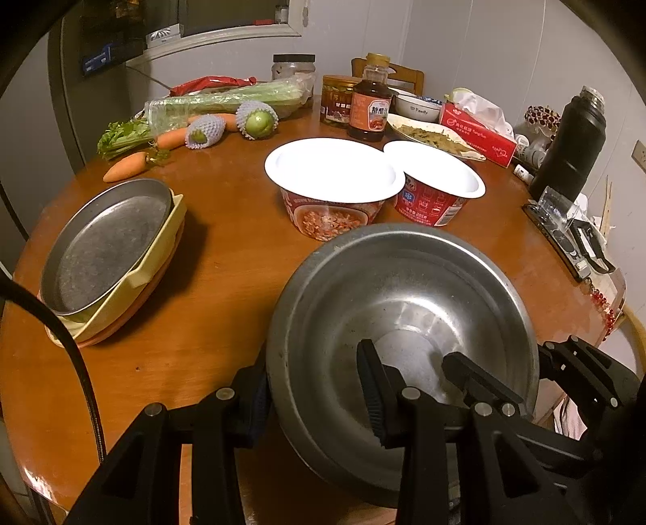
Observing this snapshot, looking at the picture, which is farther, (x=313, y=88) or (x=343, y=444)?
(x=313, y=88)

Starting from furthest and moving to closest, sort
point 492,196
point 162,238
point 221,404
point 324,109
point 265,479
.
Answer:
1. point 324,109
2. point 492,196
3. point 162,238
4. point 265,479
5. point 221,404

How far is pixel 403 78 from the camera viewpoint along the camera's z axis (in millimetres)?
923

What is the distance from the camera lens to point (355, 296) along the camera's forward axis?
0.477ft

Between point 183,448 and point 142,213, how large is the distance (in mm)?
184

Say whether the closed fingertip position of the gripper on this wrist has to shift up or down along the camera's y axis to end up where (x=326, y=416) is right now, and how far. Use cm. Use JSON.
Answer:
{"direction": "down", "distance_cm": 3.2}

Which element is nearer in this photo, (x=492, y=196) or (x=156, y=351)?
(x=156, y=351)

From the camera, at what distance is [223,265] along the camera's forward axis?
0.587 ft

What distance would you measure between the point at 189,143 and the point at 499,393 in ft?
1.434

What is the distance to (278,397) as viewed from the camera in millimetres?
87

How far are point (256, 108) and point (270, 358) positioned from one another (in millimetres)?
346

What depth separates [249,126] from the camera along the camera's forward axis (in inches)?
11.63

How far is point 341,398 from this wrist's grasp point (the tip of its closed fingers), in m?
0.031

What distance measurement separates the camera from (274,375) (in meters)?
0.092

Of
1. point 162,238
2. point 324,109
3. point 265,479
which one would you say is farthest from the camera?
point 324,109

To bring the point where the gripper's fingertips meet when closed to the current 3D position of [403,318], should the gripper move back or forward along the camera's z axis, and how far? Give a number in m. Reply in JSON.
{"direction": "forward", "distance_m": 0.022}

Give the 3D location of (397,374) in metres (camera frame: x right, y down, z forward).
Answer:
(0.031, 0.037, 0.091)

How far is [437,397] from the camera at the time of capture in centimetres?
12.8

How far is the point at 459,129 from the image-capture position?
38.5cm

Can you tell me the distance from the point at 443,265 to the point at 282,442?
0.467 ft

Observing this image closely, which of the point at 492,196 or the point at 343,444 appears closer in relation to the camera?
the point at 343,444

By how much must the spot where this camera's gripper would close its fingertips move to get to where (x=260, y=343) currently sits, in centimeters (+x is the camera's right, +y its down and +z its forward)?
(-3.7, 0.3, 1.6)

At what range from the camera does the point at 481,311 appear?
135 mm

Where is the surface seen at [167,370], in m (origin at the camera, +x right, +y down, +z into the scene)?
(-0.096, 0.055, 0.127)

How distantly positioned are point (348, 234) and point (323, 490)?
143 millimetres

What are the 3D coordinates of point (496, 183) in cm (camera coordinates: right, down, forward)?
(31.2, -17.5, 33.3)

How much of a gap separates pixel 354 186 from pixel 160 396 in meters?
0.218
